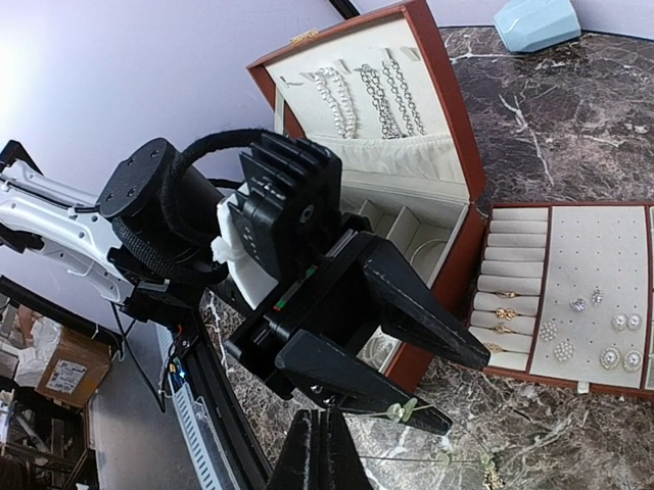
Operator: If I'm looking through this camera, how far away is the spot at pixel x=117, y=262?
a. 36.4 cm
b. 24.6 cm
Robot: b
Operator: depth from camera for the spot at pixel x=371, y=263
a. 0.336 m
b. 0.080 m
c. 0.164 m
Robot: c
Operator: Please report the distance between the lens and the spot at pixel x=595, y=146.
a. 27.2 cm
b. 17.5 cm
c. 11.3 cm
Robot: a
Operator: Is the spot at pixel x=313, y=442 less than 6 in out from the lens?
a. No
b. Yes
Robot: b
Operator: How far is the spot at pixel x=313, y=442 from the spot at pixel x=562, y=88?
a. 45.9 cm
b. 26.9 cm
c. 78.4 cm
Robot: a
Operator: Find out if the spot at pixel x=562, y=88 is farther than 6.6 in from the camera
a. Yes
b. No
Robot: a
